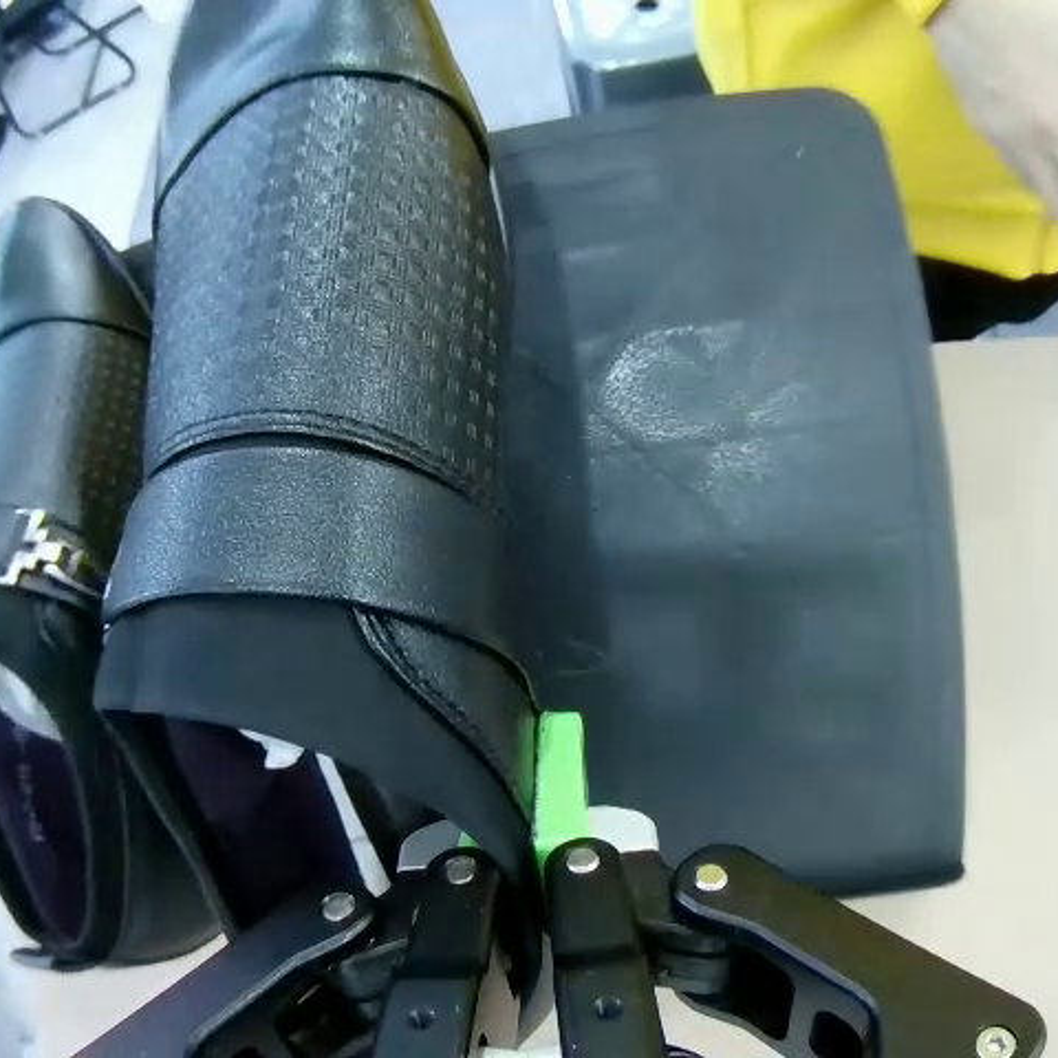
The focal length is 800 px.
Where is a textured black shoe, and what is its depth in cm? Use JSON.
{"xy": [331, 422], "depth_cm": 11.0}
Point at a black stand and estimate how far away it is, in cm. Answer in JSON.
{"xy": [750, 508], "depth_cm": 22.3}
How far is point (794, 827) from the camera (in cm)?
22.3
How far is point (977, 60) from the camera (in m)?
0.22
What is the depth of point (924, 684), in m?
0.21
